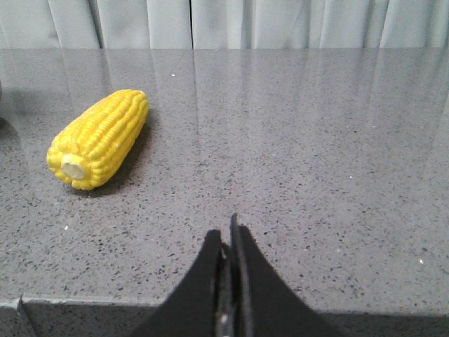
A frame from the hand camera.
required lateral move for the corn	left
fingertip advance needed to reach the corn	153 mm
